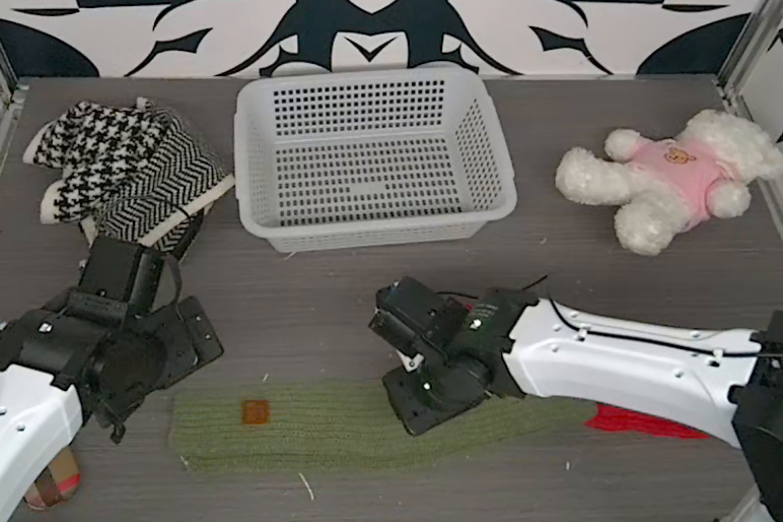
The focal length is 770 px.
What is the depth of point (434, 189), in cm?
108.6
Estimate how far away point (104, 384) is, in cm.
57.5
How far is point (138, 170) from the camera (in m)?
0.967
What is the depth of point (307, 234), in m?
0.957
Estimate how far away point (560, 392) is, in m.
0.589
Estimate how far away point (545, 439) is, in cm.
86.7
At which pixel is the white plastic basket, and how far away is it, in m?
(322, 166), 1.113 m
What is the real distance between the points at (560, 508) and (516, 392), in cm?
29.8
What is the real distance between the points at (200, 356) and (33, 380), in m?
0.220
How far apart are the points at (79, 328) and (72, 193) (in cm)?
41.3
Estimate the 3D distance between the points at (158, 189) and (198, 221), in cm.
7.4
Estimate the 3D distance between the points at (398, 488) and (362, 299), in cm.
23.3
